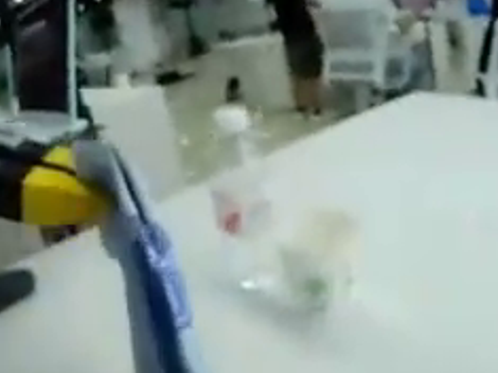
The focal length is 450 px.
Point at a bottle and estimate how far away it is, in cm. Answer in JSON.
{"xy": [240, 191], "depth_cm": 39.9}
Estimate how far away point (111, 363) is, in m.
0.375
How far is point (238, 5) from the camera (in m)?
4.818
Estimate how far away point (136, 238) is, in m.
0.203
